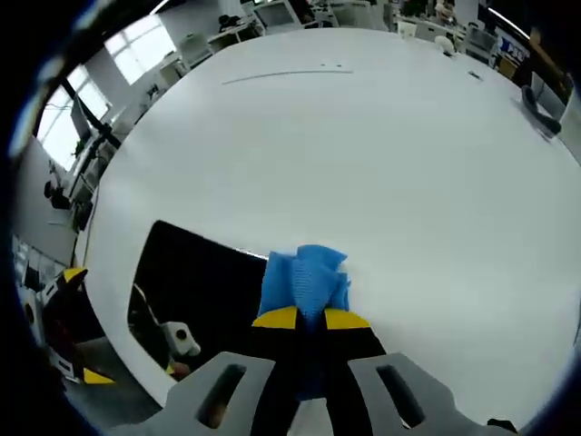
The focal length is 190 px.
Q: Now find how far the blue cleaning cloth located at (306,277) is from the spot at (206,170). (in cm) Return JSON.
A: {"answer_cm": 19.3}
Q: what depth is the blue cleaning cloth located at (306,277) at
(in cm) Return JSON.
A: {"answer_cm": 10.9}
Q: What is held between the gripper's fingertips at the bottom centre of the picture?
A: A blue cloth
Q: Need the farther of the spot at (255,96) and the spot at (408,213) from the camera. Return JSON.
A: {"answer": "spot at (255,96)"}
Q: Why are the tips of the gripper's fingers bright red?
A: They aren't red; the fingertips are yellow.
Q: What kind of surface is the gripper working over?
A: It is working over a large white tabletop in what looks like an office or lab.
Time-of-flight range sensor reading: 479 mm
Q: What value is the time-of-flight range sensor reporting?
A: The time-of-flight range sensor is reporting 479 mm.
